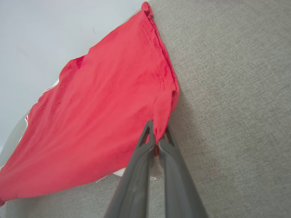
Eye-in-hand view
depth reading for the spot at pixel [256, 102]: 0.11 m.
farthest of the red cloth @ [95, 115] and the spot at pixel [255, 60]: The red cloth @ [95, 115].
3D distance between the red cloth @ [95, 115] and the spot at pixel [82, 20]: 0.49 m.
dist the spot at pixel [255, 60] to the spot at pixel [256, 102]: 0.04 m.
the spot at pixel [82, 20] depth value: 0.56 m.
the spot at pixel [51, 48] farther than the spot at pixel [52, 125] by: 0.32 m.
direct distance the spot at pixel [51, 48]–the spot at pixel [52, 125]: 0.45 m.
